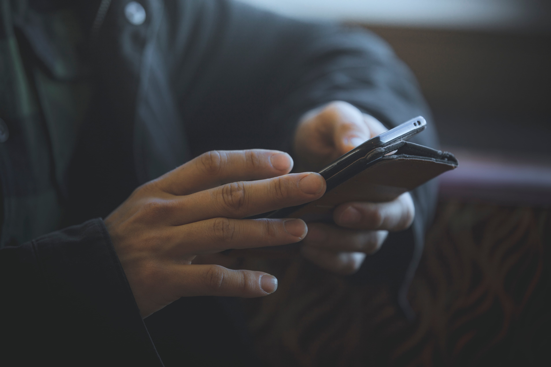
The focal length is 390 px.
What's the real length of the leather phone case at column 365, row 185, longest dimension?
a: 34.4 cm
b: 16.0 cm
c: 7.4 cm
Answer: b
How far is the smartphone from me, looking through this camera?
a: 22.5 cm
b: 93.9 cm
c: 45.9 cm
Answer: a
